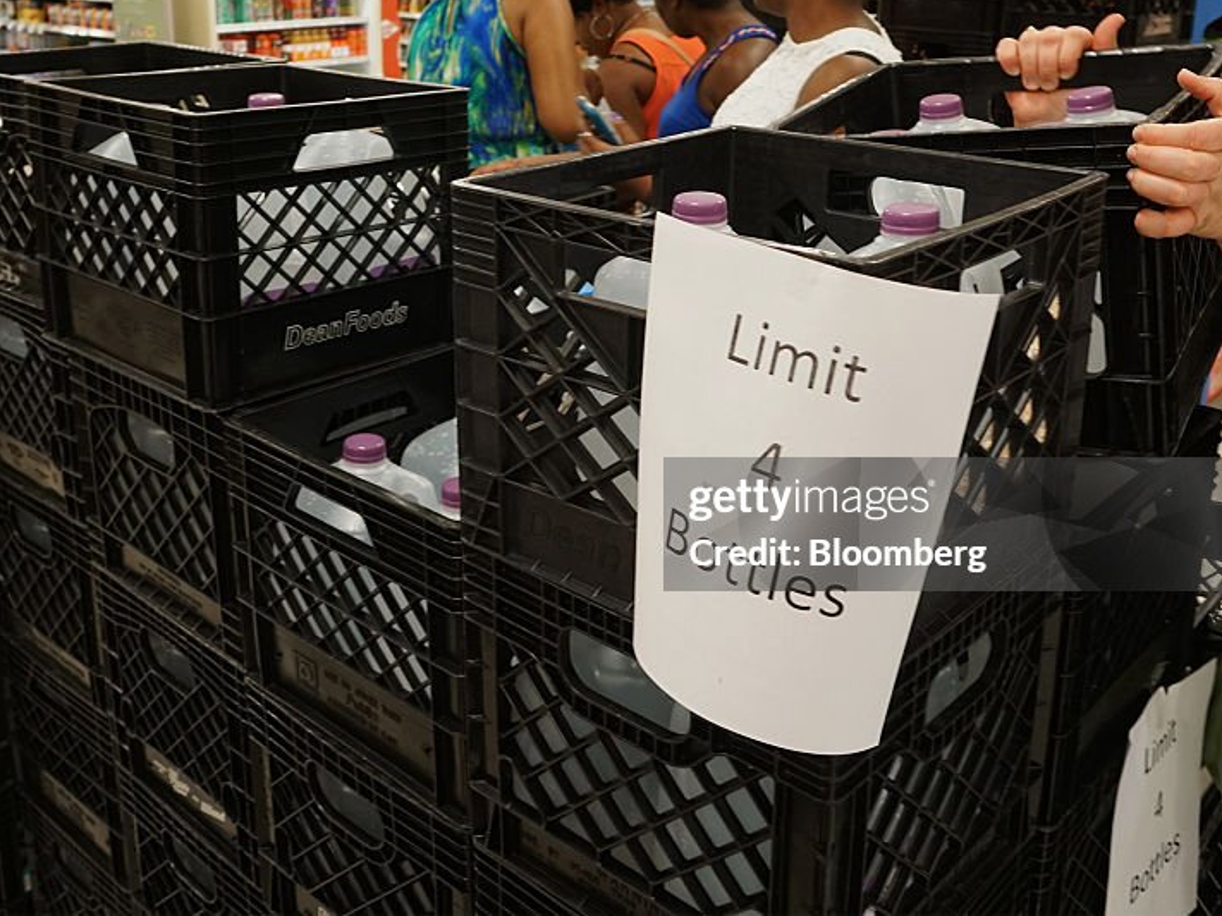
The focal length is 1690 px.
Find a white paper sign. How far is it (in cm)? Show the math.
Position in the image: (798, 418)
Edge pixels: (767, 741), (803, 260)
Size in pixels = √((803 - 767)² + (741 - 260)²) = 482 px
Actual size ≈ 24.7 cm
Distance from the camera = focal length · actual size / size in pixels = 1690 · 24.7 / 482 = 86.6 cm
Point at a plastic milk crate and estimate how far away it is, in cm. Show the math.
Position in the image: (597, 346)
Edge pixels: (461, 384), (1099, 231)
Size in pixels = √((1099 - 461)² + (384 - 231)²) = 656 px
Actual size ≈ 37.2 cm
Distance from the camera = focal length · actual size / size in pixels = 1690 · 37.2 / 656 = 95.8 cm
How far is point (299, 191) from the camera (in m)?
1.21
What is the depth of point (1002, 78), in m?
1.22
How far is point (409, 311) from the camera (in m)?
1.29
